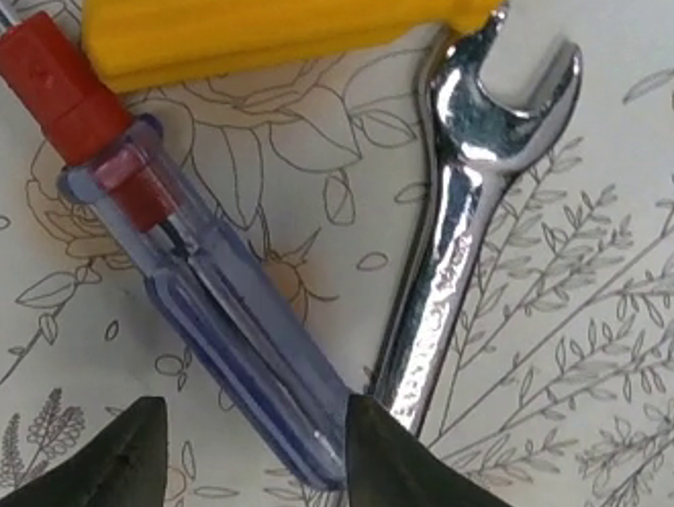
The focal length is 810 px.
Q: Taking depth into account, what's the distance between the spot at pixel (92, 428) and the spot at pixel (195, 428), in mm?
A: That's roughly 21 mm.
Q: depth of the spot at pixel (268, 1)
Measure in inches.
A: The depth is 4.9 in.
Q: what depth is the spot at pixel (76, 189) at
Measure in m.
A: Estimated at 0.130 m.
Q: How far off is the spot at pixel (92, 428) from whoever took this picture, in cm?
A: It's roughly 16.0 cm from the lens.
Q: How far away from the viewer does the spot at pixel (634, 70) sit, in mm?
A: Approximately 159 mm.
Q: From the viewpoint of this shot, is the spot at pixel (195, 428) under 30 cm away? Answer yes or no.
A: yes
